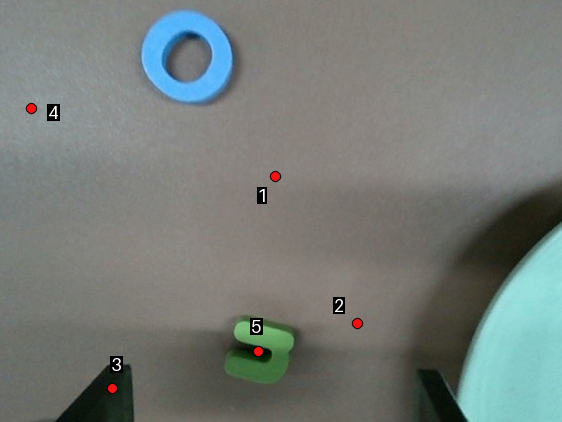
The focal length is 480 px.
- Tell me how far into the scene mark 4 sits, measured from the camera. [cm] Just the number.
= 18.6
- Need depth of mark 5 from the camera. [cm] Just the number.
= 19.6
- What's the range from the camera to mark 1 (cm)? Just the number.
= 18.9
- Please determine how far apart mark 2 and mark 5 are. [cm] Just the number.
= 4.2
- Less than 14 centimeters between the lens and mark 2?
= No.
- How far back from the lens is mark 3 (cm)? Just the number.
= 14.1
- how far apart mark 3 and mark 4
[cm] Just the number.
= 11.1
